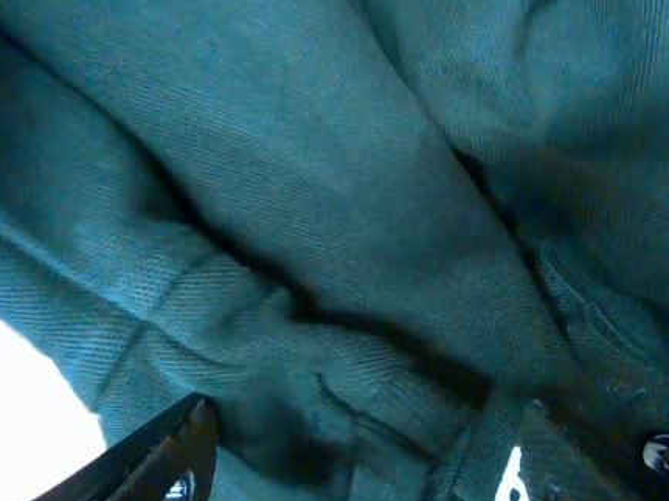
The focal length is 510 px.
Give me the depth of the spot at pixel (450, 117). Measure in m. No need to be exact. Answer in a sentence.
In this image, the depth of the spot at pixel (450, 117) is roughly 0.11m.
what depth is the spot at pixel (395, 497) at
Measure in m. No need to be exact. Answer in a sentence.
In camera coordinates, the spot at pixel (395, 497) has a depth of 0.11m.
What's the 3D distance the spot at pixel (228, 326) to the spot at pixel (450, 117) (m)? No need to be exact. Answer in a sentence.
A straight line from the spot at pixel (228, 326) to the spot at pixel (450, 117) would be 0.07m long.
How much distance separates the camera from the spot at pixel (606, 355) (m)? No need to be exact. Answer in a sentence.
The range from the camera to the spot at pixel (606, 355) is 0.11m.
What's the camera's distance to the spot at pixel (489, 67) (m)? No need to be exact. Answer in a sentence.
The distance from the camera to the spot at pixel (489, 67) is 0.10m.
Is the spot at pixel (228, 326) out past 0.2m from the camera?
no
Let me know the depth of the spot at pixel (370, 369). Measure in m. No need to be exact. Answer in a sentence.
The image puts the spot at pixel (370, 369) at a depth of 0.11m.
